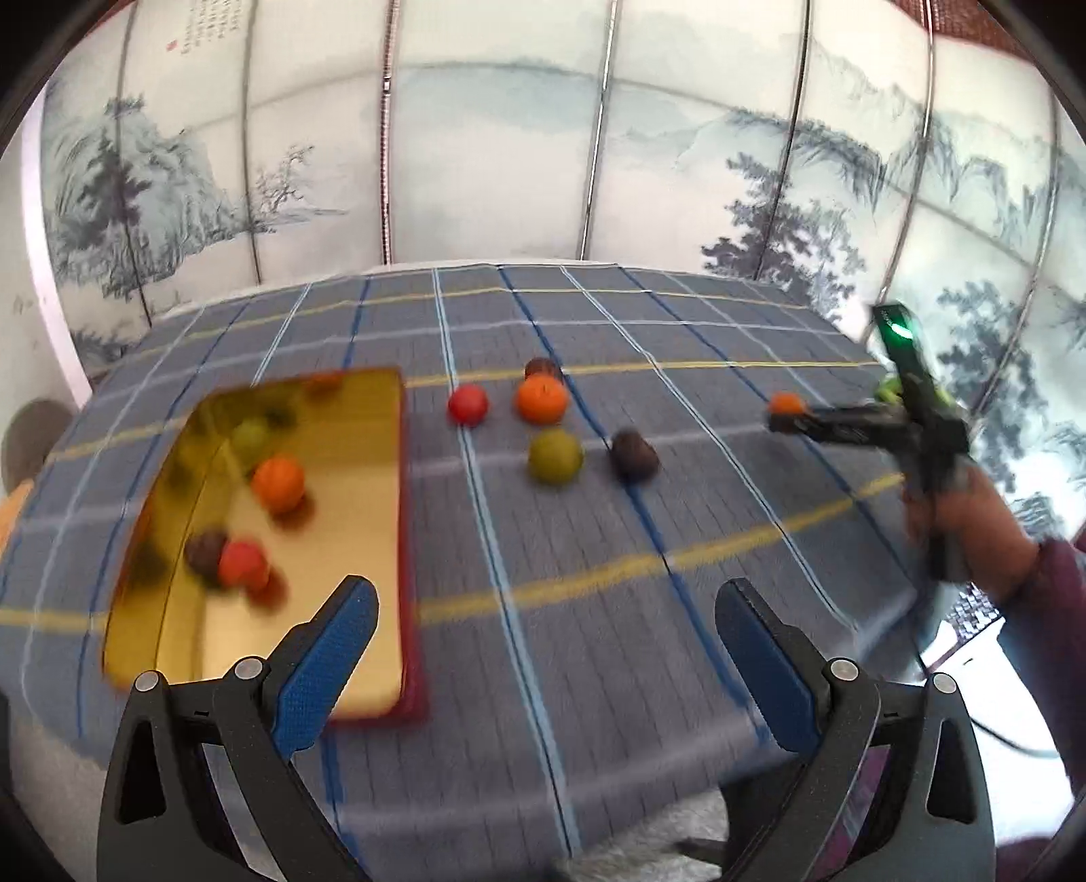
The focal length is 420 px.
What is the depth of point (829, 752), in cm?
4.1
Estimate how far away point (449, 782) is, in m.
0.14
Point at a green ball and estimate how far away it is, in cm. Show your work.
Pixel: (555, 457)
Endpoints: (553, 486), (558, 426)
Span in the image = sqrt((558 - 553)^2 + (486 - 426)^2) = 60 px
Actual span ≈ 4.0 cm
Depth = focal length * actual span / span in the image = 420 * 4.0 / 60 = 28.0 cm
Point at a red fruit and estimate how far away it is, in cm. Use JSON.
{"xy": [240, 565], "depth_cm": 18.2}
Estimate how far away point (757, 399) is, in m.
0.40
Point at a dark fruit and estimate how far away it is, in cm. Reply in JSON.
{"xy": [205, 552], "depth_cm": 18.4}
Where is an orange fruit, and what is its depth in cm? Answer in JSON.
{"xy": [278, 482], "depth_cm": 22.8}
